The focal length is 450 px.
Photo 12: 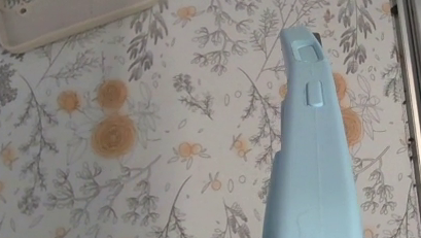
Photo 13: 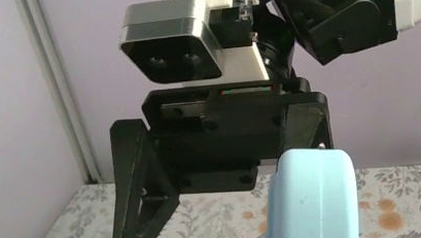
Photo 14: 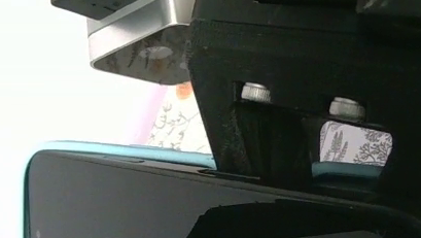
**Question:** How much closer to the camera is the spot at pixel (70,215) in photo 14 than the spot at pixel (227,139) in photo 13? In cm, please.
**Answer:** 11.9 cm

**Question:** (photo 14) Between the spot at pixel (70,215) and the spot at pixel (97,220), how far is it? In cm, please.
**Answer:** Approximately 1.4 cm

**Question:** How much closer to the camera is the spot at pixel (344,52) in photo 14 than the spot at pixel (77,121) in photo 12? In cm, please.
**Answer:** 35.7 cm

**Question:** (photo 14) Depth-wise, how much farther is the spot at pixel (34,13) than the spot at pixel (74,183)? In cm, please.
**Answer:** Approximately 24.0 cm

